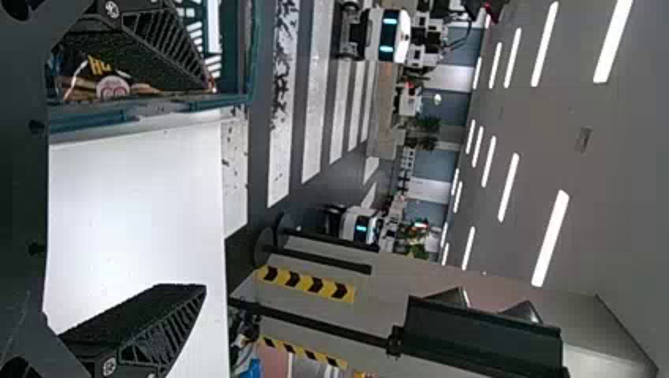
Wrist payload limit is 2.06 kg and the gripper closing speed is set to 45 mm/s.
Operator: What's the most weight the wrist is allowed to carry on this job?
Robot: The wrist is allowed to carry at most 2.06 kg.
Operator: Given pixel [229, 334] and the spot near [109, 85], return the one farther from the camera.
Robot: Pixel [229, 334].
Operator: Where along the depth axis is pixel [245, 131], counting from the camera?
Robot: Around 2.19 m.
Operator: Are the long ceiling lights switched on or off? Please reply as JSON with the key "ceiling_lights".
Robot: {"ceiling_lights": "on"}
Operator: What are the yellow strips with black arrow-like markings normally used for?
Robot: They are normally used to warn people of a hazard or draw attention to an edge or barrier.
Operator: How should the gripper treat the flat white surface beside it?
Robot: Approach it slowly and avoid pressing or scraping the black fingers against it.
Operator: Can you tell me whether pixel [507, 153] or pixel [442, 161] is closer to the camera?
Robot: Pixel [507, 153].
